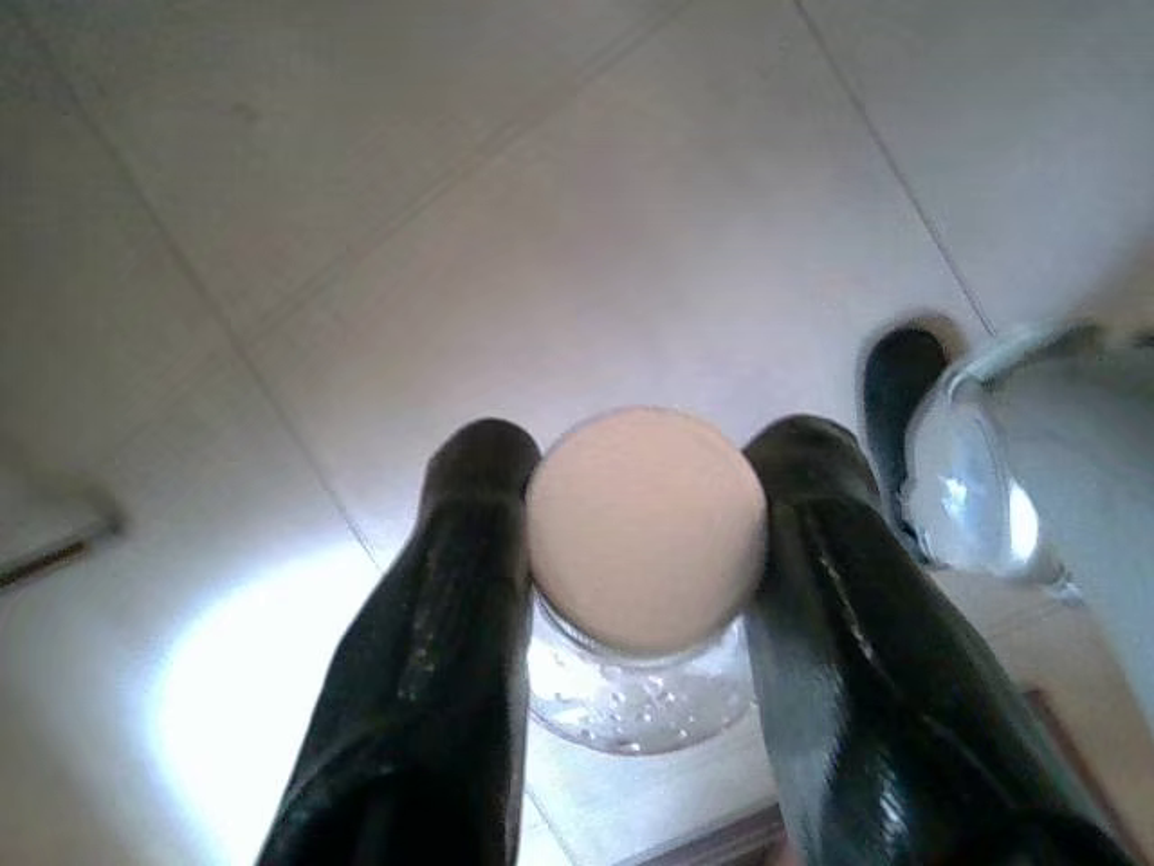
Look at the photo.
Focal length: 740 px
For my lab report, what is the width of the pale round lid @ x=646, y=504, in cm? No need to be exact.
Approximately 3 cm.
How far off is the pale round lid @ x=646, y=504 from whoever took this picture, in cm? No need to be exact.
Approximately 8 cm.
